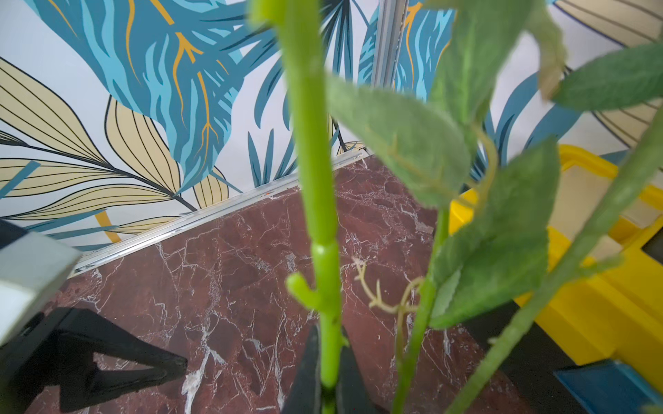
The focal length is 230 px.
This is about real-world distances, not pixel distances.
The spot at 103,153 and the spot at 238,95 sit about 22.0 centimeters from each other.
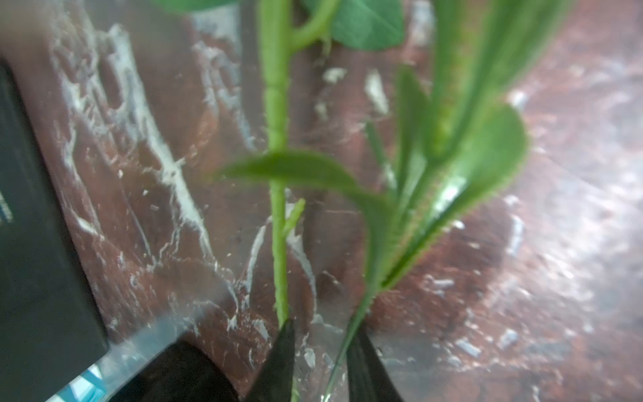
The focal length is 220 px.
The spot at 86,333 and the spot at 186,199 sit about 29.7 centimeters from each other.
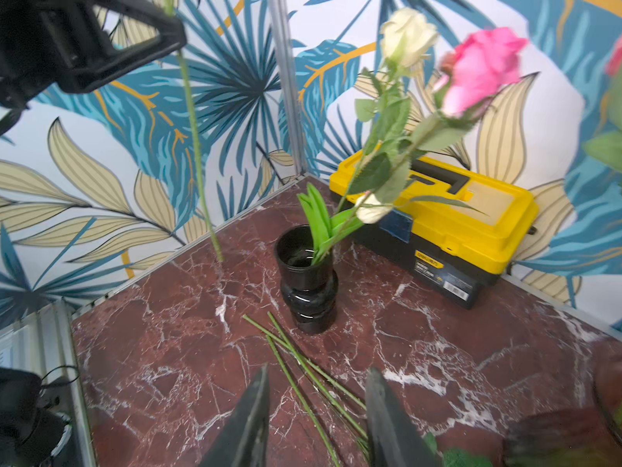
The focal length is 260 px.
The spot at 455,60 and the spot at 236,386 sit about 50.5 centimeters from each other.
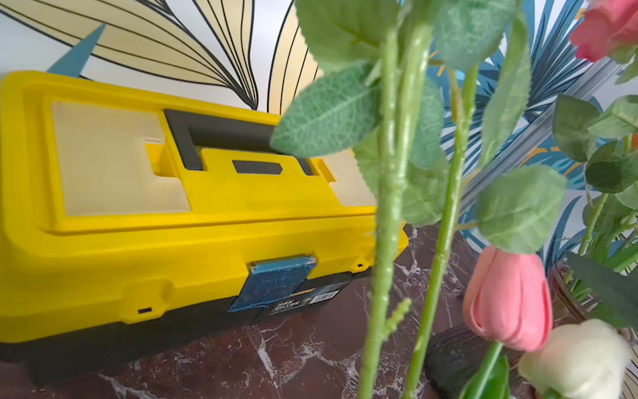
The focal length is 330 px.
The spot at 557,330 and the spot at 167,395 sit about 30.5 centimeters from each other.
